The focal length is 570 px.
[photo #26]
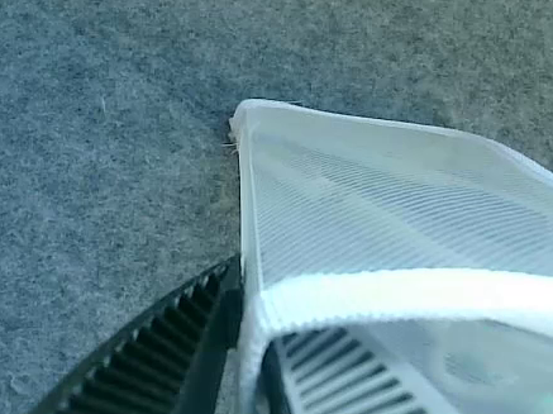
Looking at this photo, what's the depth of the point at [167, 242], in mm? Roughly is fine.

approx. 272 millimeters

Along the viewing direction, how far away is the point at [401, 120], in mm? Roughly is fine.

approx. 310 millimeters

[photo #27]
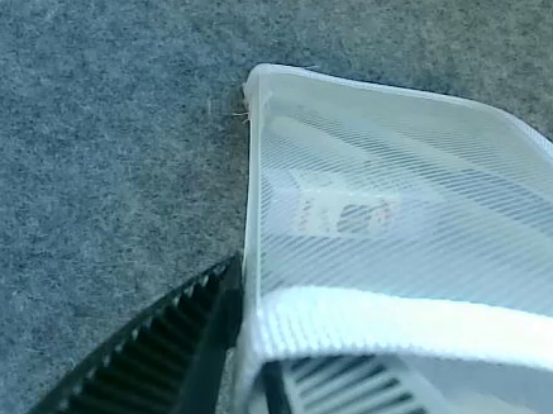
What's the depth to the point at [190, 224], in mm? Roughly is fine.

approx. 270 millimeters

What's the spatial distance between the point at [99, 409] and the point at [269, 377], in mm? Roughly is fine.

approx. 30 millimeters

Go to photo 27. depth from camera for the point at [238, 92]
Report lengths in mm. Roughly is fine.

approx. 292 millimeters

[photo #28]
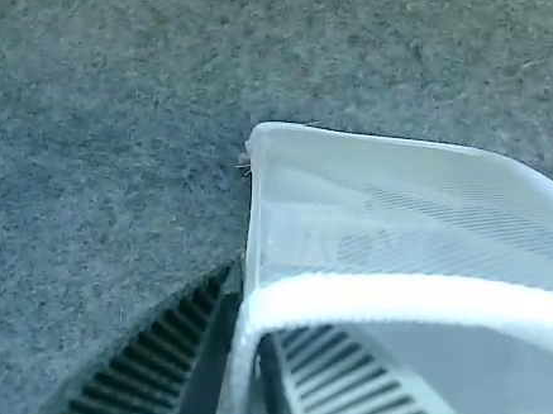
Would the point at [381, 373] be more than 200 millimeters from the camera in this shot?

no

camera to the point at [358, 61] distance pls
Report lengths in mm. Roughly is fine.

approx. 302 millimeters

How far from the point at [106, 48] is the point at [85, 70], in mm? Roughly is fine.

approx. 16 millimeters

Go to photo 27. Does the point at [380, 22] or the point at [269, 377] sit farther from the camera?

the point at [380, 22]

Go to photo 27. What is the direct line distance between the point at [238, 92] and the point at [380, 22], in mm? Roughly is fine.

approx. 93 millimeters

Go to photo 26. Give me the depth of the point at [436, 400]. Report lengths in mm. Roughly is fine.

approx. 89 millimeters

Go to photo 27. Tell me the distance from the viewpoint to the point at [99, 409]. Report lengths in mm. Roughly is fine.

approx. 90 millimeters

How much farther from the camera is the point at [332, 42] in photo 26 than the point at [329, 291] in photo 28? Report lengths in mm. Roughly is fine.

209 millimeters

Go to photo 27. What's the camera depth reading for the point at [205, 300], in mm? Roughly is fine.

approx. 123 millimeters

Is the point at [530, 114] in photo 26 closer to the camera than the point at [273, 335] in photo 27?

no

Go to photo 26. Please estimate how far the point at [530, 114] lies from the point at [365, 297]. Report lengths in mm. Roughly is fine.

approx. 258 millimeters

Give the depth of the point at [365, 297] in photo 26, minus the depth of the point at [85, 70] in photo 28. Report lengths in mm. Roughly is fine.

-185 millimeters

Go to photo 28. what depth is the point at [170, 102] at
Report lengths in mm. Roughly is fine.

approx. 292 millimeters

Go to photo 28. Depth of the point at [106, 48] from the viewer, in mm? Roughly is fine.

approx. 299 millimeters

